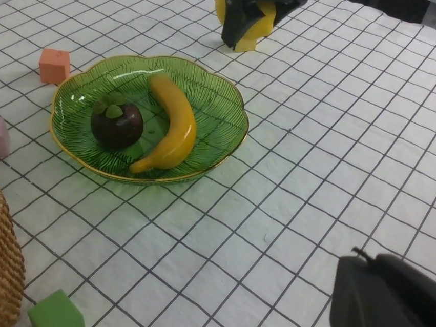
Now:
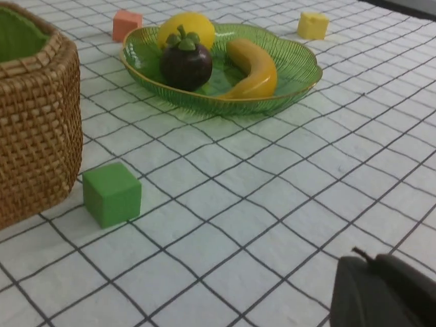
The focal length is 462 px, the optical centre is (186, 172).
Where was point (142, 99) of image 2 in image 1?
[78, 169]
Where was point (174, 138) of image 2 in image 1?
[112, 223]
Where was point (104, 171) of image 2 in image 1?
[47, 306]
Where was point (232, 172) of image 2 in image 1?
[168, 259]
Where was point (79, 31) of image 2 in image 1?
[6, 72]
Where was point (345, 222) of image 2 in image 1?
[267, 308]
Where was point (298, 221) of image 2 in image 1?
[227, 314]
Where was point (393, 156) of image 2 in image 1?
[312, 213]
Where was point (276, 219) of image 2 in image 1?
[208, 316]
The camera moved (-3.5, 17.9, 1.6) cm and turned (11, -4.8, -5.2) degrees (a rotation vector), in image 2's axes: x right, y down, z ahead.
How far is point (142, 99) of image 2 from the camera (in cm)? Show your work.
Same point in image 1: (78, 169)
Lens distortion: small
With the camera's turn undone = (78, 169) rotated by (-11, 4.8, 5.2) degrees = (114, 250)
Parallax in y = 250 - 99 = 151 px
Pixels from centre = 250 - 172 = 78 px
Depth = (focal length · move down - pixels from centre · move ahead) / parallax = (462 · 17.9 - 78 · 1.6) / 151 = (8269.8 - 124.8) / 151 = 8145 / 151 = 53.9 cm
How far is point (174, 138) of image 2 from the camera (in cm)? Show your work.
Same point in image 1: (112, 223)
Lens distortion: small
With the camera's turn undone = (112, 223) rotated by (-11, 4.8, 5.2) degrees = (141, 309)
Parallax in y = 309 - 138 = 171 px
Pixels from centre = 309 - 172 = 137 px
Depth = (focal length · move down - pixels from centre · move ahead) / parallax = (462 · 17.9 - 137 · 1.6) / 171 = (8269.8 - 219.2) / 171 = 8050.6 / 171 = 47.1 cm
